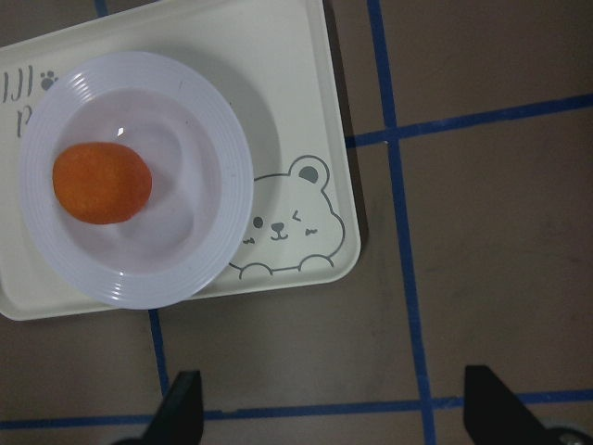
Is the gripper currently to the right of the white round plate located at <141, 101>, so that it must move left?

Yes

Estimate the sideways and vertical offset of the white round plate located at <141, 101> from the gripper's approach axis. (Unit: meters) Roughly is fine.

Left 0.15 m, then up 0.14 m

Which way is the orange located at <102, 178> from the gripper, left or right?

Left

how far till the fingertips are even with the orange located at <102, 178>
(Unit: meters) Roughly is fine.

0.18 m

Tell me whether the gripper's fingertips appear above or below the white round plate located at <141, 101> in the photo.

Below

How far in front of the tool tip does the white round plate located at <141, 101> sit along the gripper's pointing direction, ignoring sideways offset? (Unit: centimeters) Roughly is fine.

23 cm

